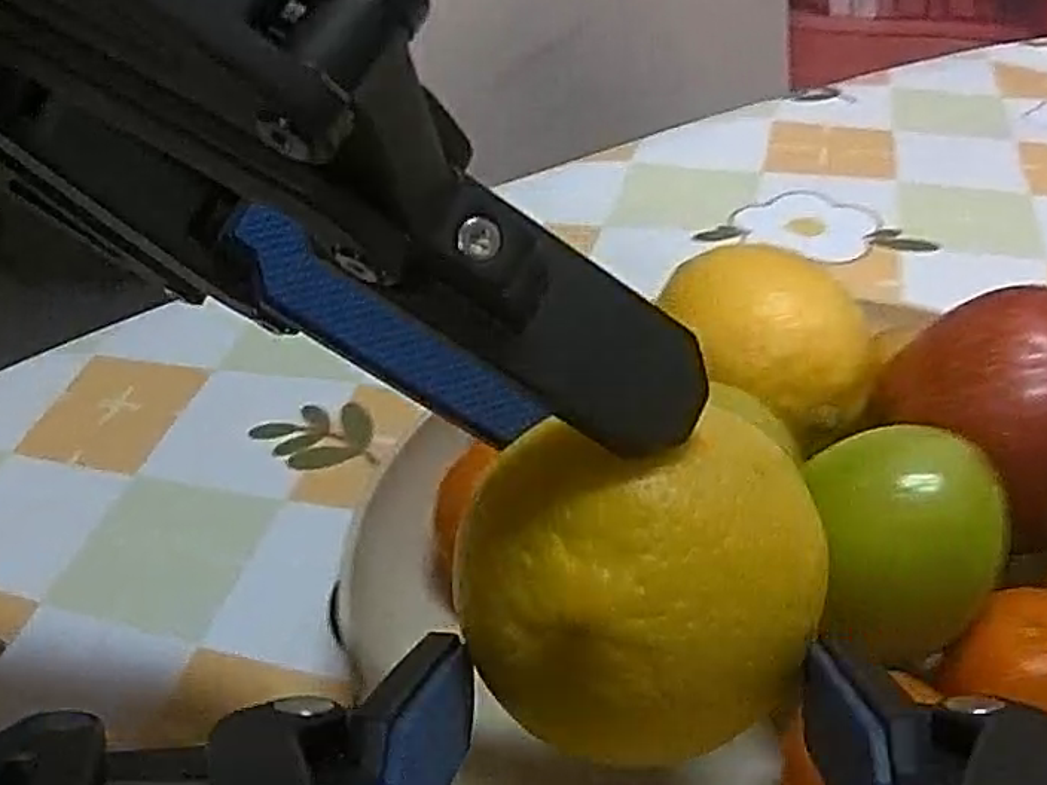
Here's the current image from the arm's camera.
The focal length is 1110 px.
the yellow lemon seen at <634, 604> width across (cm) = 4.7
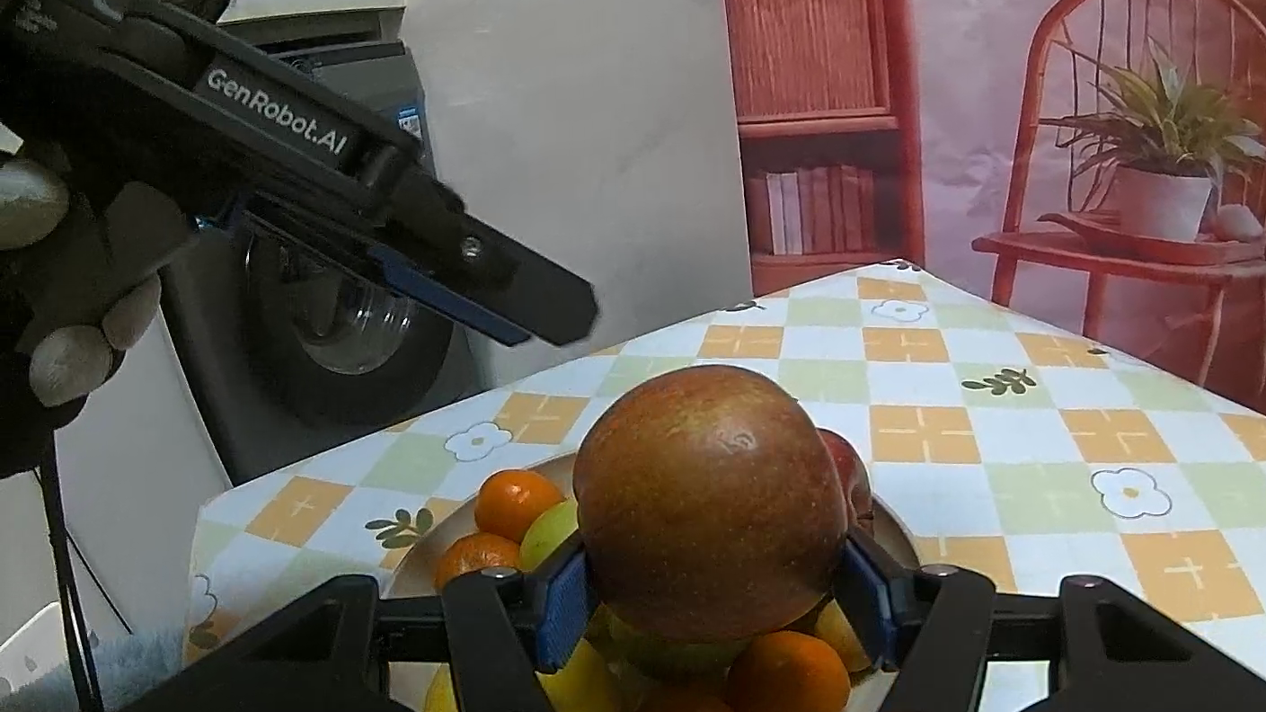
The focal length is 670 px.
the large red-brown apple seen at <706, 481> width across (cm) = 4.9
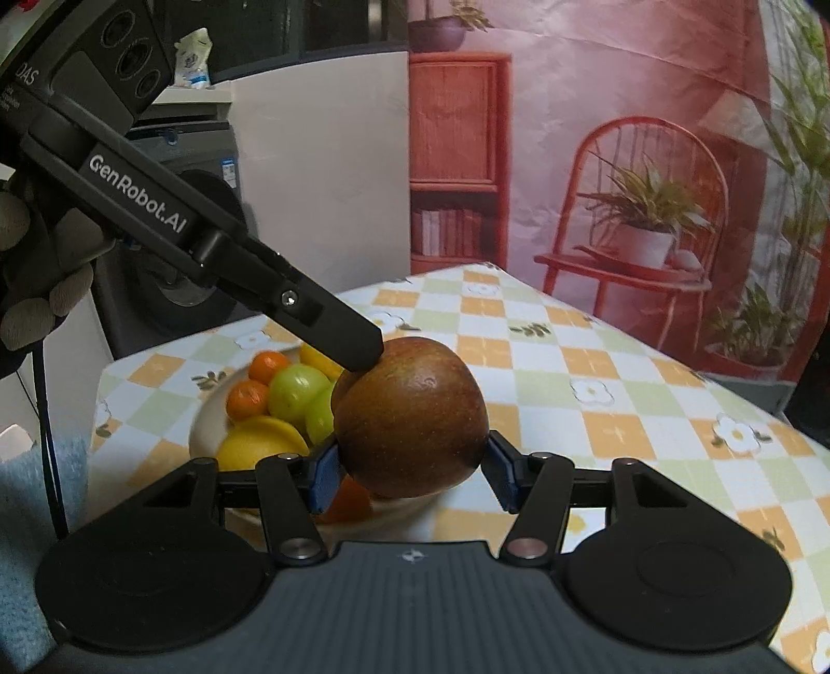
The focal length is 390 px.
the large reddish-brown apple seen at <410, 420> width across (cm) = 5.0
